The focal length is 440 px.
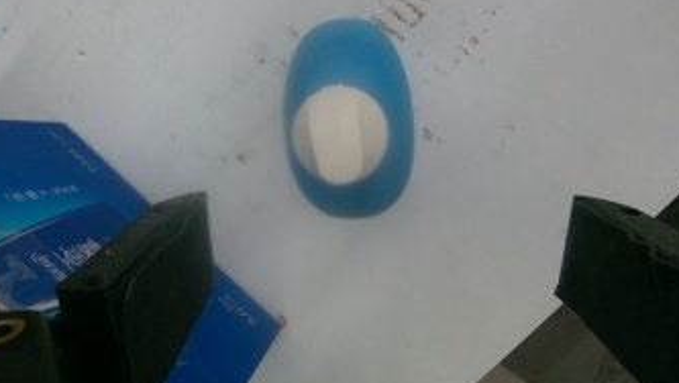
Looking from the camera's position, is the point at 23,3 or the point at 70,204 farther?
the point at 23,3

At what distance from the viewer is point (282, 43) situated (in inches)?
13.16

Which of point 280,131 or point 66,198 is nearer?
point 66,198

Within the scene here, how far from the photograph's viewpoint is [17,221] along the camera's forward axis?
24.1 centimetres

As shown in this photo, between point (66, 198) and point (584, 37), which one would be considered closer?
point (66, 198)

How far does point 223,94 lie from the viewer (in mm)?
344

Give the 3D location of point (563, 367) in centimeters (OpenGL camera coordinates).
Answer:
(23.3, -18.3, -45.8)

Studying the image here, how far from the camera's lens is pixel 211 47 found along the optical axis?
1.118 feet

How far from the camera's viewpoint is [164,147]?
1.164ft

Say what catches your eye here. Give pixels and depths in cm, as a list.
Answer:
- bottle [347, 119]: 14.1 cm

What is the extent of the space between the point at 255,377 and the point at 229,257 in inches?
4.12

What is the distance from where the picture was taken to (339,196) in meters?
0.16

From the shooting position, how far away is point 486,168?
0.33 meters

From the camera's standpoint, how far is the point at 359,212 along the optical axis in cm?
17.8

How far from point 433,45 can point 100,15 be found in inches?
10.29

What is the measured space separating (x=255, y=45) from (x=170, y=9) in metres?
0.07

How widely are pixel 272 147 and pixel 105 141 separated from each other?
0.14m

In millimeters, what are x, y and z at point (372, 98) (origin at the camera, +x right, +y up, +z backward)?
(11, 31, -150)
